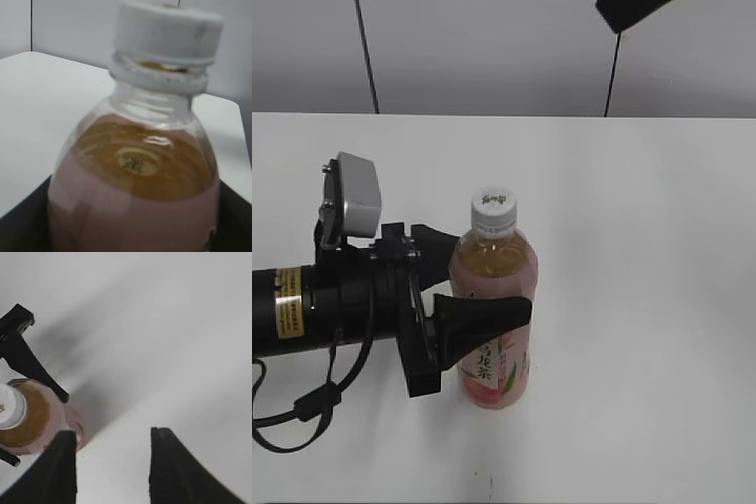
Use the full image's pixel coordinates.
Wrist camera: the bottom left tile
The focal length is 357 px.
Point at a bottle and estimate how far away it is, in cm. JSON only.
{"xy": [39, 416], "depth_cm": 27.3}
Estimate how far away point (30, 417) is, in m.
0.27
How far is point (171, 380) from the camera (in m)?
0.46
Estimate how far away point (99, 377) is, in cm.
46.5
